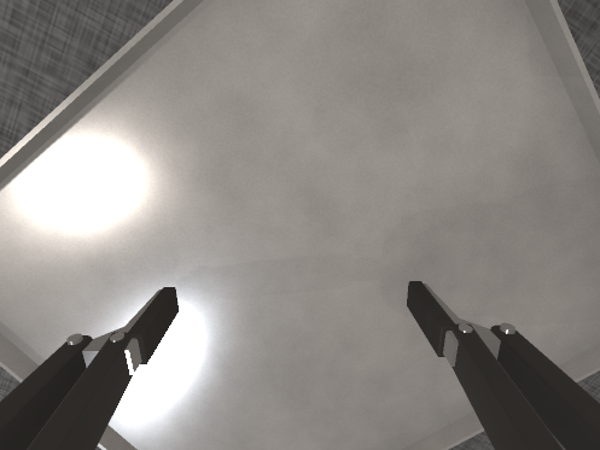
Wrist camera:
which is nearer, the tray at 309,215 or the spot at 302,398 The tray at 309,215
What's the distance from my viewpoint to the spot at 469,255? Approximately 6.2 inches
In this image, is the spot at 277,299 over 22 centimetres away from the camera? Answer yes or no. No
